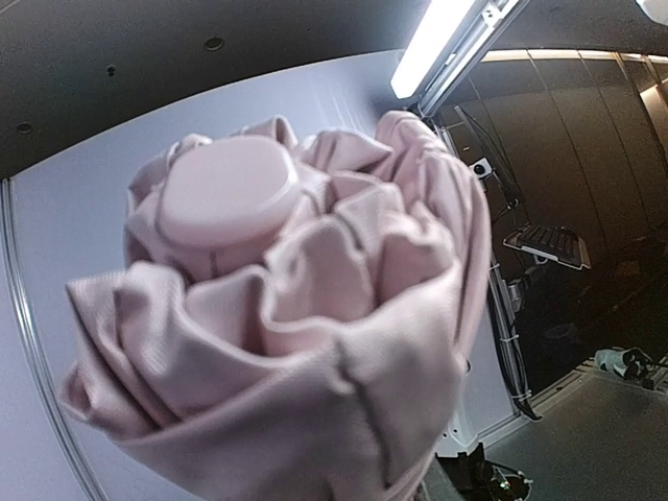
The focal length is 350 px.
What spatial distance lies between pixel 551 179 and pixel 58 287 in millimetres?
3295

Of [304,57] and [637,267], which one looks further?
[637,267]

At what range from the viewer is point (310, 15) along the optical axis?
1616 mm

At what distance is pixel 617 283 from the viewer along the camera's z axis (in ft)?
8.897

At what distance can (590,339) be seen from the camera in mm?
2344

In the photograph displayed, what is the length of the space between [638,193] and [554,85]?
1499 mm

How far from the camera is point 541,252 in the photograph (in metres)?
0.623

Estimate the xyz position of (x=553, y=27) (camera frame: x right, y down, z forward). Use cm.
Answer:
(198.0, -213.8, 237.6)

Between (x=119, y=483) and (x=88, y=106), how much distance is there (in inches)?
76.11

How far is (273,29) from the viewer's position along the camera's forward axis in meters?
1.637

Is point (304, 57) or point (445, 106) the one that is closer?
point (445, 106)

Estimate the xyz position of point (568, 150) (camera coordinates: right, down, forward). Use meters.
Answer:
(2.117, -0.995, 2.707)

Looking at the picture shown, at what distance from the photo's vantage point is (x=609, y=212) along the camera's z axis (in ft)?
8.997

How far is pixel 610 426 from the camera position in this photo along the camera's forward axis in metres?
0.491

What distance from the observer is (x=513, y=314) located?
0.704m

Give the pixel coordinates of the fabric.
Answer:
(314, 346)

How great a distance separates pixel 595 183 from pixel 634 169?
0.798 m

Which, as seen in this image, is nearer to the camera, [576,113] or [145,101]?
[145,101]
